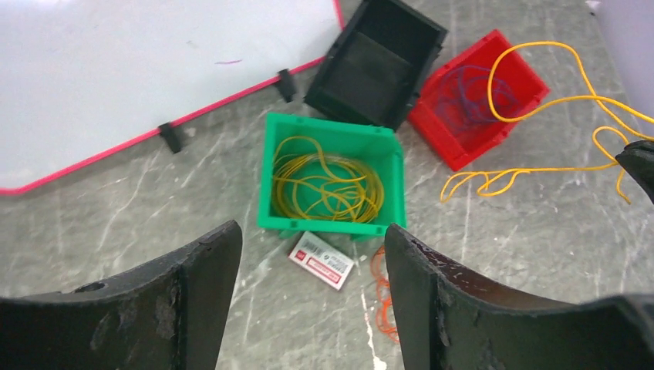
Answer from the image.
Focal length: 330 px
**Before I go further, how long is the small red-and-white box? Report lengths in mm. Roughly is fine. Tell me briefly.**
Probably 69 millimeters.

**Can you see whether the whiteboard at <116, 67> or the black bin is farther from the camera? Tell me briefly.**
The black bin is deeper.

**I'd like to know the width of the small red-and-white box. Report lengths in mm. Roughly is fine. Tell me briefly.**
37 millimeters, roughly.

